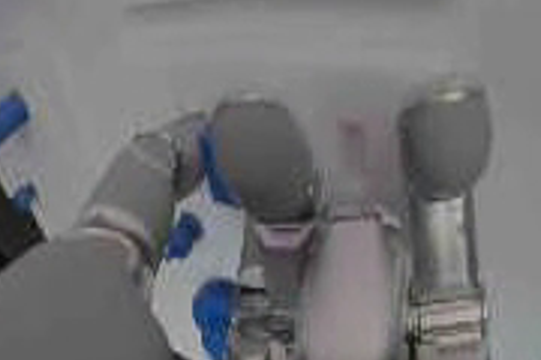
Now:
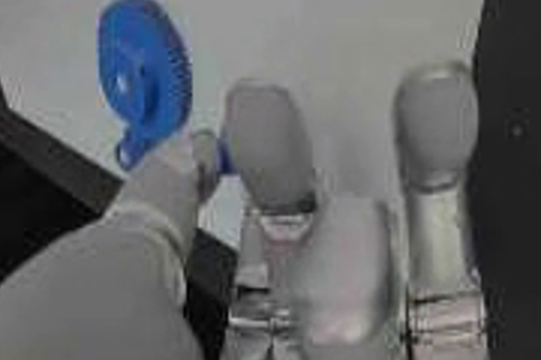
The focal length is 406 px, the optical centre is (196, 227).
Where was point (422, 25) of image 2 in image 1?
out of view
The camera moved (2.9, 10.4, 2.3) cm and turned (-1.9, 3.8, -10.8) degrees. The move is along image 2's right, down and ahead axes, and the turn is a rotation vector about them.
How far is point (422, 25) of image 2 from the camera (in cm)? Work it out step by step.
Match in image 1: out of view, so can't triangulate
Estimated depth ≈ 10.4 cm
